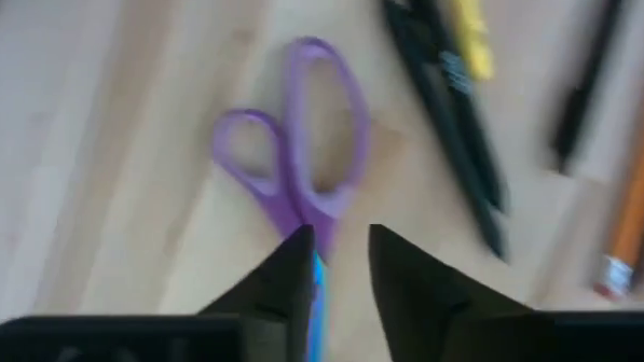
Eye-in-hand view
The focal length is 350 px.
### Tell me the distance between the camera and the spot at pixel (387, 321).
The spot at pixel (387, 321) sits about 0.087 m away.

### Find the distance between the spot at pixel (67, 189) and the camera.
It's roughly 0.189 m from the lens.

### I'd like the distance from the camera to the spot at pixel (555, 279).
Roughly 0.175 m from the viewpoint.

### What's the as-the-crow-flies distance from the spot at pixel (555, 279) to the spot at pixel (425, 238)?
Best guess: 0.067 m.

